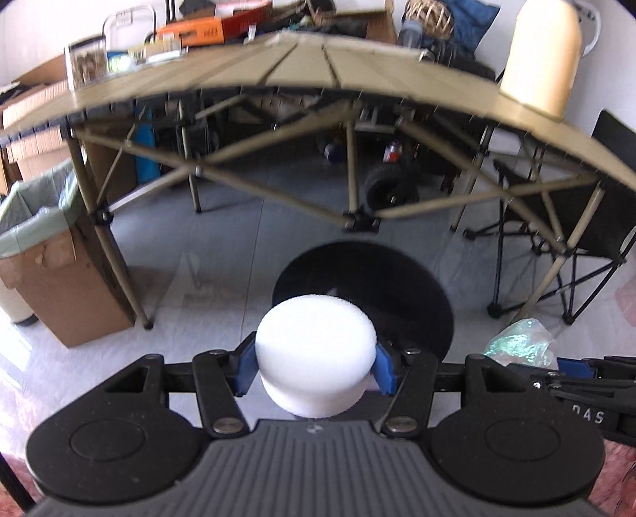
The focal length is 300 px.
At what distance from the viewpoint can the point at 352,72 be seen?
253 mm

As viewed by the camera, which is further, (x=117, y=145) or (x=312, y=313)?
(x=117, y=145)

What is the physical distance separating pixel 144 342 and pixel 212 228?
1.312 feet

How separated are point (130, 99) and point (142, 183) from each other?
3.209 feet

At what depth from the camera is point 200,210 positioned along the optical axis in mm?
882

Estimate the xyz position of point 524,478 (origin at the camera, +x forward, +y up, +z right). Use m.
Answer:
(0.035, -0.040, 0.040)

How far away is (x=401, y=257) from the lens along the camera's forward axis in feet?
1.320

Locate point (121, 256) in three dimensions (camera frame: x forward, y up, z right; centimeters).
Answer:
(66.7, 2.6, -51.9)

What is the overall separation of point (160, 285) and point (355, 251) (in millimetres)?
521

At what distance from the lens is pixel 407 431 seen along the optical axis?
57 millimetres

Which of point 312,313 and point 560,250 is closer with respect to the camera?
point 312,313

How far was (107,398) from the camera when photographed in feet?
0.193

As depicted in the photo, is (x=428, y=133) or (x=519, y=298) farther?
(x=519, y=298)

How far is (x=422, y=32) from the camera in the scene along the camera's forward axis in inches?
26.26

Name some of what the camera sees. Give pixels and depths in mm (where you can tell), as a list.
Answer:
- black bin [410,286]: 417 mm
- round white foam puck [315,350]: 119 mm
- cream thermos [541,60]
- green bag [34,229]
- plastic bag [521,346]: 169 mm
- slatted folding table [301,68]

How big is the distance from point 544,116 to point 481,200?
0.833 ft

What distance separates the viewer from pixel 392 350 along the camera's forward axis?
0.115 meters

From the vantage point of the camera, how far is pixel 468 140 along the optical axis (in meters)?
0.669
